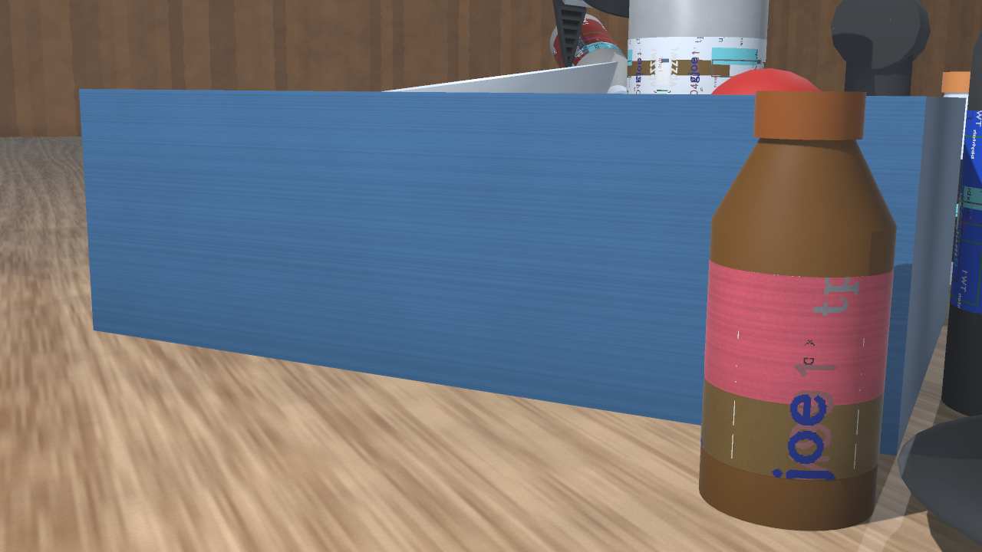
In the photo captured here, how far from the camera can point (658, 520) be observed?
29.2 cm

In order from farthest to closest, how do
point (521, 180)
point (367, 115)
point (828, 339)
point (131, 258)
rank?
point (131, 258), point (367, 115), point (521, 180), point (828, 339)

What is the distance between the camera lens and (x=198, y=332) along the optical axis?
0.484 meters

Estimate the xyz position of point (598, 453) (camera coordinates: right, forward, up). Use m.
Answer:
(0.036, 0.346, -0.060)

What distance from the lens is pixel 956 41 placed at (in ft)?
13.016

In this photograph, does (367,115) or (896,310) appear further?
(367,115)

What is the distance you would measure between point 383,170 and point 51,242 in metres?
0.495

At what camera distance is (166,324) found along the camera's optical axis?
0.492 meters

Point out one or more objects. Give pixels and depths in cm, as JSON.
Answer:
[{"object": "bottle", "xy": [798, 321], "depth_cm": 27.6}]

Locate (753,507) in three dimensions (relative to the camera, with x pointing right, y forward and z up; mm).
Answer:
(74, 289, -65)

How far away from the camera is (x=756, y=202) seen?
281 mm

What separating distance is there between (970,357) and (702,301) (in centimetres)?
10.9

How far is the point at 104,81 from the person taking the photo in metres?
2.706

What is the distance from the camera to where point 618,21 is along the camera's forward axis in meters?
3.327

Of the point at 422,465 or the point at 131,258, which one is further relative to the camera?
the point at 131,258

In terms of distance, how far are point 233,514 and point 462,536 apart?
0.221 ft

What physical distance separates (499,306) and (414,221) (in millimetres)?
50

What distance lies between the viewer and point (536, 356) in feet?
1.322
